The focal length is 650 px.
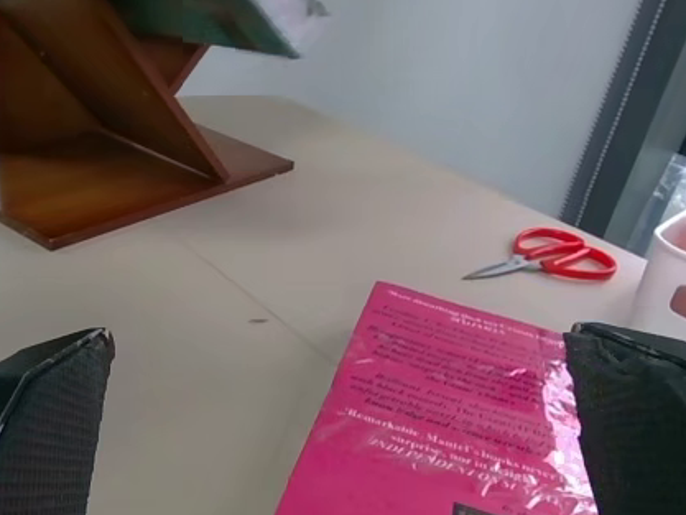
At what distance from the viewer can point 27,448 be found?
0.066 m

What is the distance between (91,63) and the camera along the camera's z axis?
445 mm

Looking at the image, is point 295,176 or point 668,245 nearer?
point 668,245

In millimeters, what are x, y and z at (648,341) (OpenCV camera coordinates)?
(40, 11, 88)

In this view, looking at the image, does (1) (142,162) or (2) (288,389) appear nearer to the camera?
(2) (288,389)

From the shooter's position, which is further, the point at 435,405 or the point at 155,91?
the point at 155,91

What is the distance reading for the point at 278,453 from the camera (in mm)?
276

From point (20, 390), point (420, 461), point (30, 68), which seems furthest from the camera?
point (30, 68)

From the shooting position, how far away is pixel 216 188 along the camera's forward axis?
1.641 ft

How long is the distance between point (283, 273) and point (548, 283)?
202 millimetres

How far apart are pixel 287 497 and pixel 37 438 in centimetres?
16.0

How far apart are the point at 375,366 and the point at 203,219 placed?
214 mm

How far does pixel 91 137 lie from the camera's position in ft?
1.800

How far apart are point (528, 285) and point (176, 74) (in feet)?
0.975

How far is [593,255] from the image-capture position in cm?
54.4

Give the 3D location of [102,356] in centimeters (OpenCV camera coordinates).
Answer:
(-3.7, 1.5, 9.5)

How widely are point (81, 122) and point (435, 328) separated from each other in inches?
14.68

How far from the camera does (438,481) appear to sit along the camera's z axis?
0.777 feet

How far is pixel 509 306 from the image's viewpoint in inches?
17.36

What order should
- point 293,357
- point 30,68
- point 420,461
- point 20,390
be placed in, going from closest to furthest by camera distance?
point 20,390
point 420,461
point 293,357
point 30,68

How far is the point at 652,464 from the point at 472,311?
0.284 metres

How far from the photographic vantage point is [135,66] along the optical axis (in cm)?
41.5

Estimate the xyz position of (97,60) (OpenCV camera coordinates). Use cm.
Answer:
(-16.8, -13.6, 43.5)
